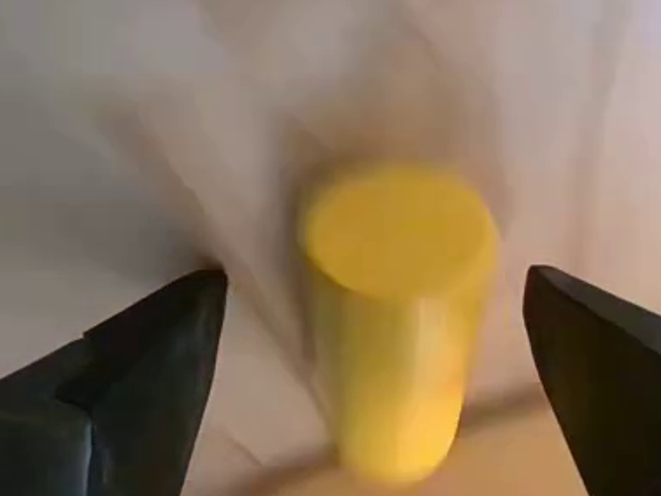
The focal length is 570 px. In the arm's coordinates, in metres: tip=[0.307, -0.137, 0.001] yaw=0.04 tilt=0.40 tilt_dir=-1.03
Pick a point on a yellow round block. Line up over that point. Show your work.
Yellow round block: at (395, 323)
Spot straight below the gripper: (369, 292)
Offset right in the image ≈ -0.001 m
Offset up in the image ≈ 0.011 m (as if seen from straight overhead; perspective puts the point's pixel below the landing spot)
Image right, in the arm's axes = (cos(yaw), sin(yaw)) = (cos(0.04), sin(0.04)) = (0.999, 0.040)
Image up, in the arm's axes = (-sin(yaw), cos(yaw)) = (-0.040, 0.999)
Move = offset right × image right + offset up × image up = -0.001 × (0.999, 0.040) + 0.011 × (-0.040, 0.999) = (-0.001, 0.011) m
Goal = tip + move = (0.307, -0.137) + (-0.001, 0.011) = (0.306, -0.126) m
Length of the move = √((-0.001)² + 0.011²) = 0.011 m
Lined up to begin with (within 0.02 m)? 0.011 < 0.02, so yes
